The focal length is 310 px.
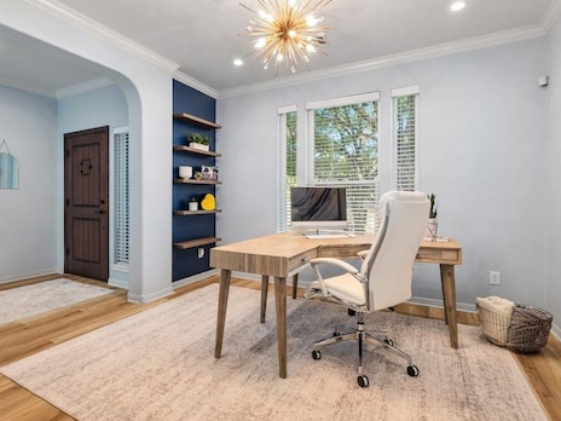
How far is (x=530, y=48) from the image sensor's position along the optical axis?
10.3ft

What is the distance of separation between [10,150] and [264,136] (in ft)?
11.9

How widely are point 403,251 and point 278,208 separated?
239cm

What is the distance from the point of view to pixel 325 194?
10.4ft

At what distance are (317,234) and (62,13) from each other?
304 centimetres

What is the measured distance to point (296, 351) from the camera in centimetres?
242

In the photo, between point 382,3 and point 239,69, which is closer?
point 382,3

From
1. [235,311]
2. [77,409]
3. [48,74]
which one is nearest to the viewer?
[77,409]

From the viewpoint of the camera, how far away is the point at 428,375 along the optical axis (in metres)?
2.13

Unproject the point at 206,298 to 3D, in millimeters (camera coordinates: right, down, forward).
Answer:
(-878, 1010, 3563)

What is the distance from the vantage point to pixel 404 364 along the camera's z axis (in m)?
2.27

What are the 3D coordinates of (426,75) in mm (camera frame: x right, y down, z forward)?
(1577, -1487, 3533)

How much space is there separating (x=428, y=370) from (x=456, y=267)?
5.17 ft

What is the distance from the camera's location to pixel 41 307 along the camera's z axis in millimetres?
3117

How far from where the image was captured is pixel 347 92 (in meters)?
3.90

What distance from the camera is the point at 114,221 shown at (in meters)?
4.17

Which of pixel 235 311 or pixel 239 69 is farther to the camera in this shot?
pixel 239 69

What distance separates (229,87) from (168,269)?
272 centimetres

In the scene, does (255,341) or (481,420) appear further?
(255,341)

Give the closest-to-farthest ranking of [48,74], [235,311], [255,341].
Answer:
[255,341] < [235,311] < [48,74]

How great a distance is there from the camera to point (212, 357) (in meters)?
2.25

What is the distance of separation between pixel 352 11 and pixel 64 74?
11.9 feet

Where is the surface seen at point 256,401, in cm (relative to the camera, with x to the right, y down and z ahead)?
(-14, 108, 180)
